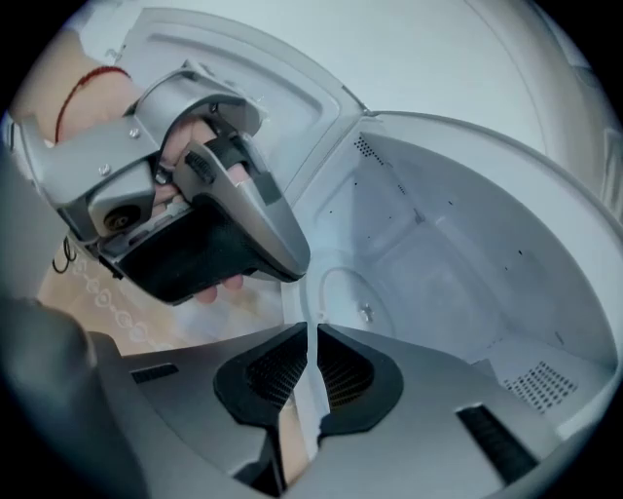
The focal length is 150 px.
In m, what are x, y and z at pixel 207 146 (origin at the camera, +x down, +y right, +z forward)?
(-0.069, -0.069, 0.073)

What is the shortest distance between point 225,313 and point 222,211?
108 mm

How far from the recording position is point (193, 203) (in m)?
0.097

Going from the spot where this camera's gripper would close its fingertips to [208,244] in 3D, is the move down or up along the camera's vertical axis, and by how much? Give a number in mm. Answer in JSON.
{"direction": "up", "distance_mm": 58}

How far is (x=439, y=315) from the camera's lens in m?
0.217

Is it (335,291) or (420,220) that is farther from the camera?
(420,220)

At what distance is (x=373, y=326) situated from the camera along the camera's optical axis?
214 millimetres

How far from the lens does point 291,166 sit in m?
0.183

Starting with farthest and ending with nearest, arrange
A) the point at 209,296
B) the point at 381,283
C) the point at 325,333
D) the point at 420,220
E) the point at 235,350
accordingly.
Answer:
the point at 381,283, the point at 420,220, the point at 209,296, the point at 325,333, the point at 235,350

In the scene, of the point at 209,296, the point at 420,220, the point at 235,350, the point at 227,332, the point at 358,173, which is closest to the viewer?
the point at 235,350

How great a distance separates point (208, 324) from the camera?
0.389 feet

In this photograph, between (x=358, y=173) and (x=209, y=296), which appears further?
(x=358, y=173)

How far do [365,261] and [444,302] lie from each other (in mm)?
198

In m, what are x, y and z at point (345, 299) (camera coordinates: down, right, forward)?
(0.077, 0.051, 0.220)

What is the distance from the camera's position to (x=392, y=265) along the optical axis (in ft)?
1.119

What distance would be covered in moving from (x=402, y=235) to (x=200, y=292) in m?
0.384

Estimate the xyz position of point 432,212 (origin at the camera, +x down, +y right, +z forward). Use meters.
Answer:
(-0.066, 0.211, 0.211)

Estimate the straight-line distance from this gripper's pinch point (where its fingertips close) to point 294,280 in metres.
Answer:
0.032

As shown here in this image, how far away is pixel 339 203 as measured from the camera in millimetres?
248

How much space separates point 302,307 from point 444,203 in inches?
8.79

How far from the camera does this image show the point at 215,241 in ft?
0.334

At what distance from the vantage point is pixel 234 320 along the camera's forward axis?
0.452 ft

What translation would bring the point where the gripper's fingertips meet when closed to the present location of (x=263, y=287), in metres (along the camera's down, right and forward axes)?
(-0.003, -0.058, 0.081)

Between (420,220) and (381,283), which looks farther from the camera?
(381,283)

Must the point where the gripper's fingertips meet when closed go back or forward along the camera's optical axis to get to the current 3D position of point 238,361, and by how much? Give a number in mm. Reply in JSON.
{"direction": "back", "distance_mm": 63}

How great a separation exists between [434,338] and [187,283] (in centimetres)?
37.4

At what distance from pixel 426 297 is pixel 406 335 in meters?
0.089
